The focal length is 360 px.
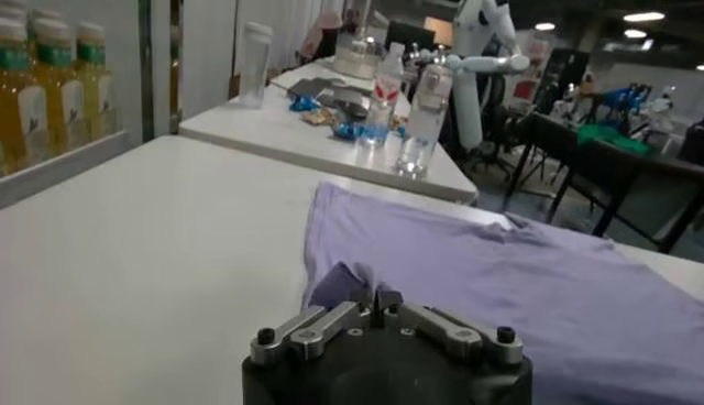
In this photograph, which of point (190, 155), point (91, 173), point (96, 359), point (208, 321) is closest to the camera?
point (96, 359)

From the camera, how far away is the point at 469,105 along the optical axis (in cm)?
217.2

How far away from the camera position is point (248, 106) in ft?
3.01

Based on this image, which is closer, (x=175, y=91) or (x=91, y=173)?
(x=91, y=173)

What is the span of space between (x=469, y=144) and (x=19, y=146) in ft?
7.12

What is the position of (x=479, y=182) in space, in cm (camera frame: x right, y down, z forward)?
(121.3, -25.1, 347.3)

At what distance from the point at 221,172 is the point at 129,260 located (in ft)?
0.75

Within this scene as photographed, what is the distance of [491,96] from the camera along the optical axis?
3672mm

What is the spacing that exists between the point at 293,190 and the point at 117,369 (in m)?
0.33

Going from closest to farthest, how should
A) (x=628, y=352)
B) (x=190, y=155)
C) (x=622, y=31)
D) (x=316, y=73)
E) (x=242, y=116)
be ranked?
(x=628, y=352)
(x=190, y=155)
(x=242, y=116)
(x=316, y=73)
(x=622, y=31)

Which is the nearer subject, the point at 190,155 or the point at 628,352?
the point at 628,352

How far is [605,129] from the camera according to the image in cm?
259.7

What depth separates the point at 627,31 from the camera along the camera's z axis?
5719 mm

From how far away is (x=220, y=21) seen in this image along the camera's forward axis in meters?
2.46

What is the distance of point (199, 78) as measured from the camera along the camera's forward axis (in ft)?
7.80

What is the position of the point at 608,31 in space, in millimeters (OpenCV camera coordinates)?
(4120, -2839, 5772)

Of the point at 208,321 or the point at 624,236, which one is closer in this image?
the point at 208,321

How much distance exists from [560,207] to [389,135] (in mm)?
2978

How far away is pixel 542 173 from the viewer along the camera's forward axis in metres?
4.09

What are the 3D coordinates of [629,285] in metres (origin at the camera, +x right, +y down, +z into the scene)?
(0.378, 0.105, 0.490)

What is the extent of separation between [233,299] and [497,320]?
0.25 metres

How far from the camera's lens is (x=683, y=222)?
84.89 inches

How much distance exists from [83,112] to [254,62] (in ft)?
1.29
